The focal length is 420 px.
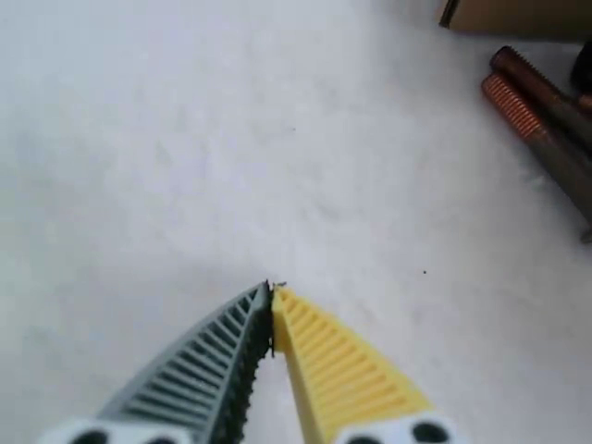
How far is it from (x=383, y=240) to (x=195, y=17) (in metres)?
0.123

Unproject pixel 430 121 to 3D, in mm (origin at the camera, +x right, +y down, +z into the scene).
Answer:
(51, -39, 160)

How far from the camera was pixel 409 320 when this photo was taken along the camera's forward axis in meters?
0.148

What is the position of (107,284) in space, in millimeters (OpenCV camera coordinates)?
(-73, 23, 162)

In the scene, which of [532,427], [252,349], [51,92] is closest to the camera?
[252,349]

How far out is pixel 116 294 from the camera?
6.32 inches

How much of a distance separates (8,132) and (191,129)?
8.0cm

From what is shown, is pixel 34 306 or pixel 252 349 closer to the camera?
pixel 252 349

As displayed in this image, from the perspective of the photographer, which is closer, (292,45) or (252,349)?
(252,349)

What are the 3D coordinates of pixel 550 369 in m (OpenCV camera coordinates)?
(0.086, 0.049, 0.141)

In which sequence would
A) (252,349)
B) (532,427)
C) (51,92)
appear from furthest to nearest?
(51,92) > (532,427) > (252,349)

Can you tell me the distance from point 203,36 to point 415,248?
0.402 ft

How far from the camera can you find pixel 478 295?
0.148 meters

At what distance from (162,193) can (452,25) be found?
131 millimetres

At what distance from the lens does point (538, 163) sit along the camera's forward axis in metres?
0.154

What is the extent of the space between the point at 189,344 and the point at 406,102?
0.391 feet

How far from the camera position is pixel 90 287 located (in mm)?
162

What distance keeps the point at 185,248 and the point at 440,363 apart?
0.101 metres

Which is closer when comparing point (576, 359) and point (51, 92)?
point (576, 359)

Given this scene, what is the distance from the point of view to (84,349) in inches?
6.22

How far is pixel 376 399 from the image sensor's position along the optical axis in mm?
86

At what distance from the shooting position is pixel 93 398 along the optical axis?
15.5cm

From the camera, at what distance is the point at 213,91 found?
0.171m
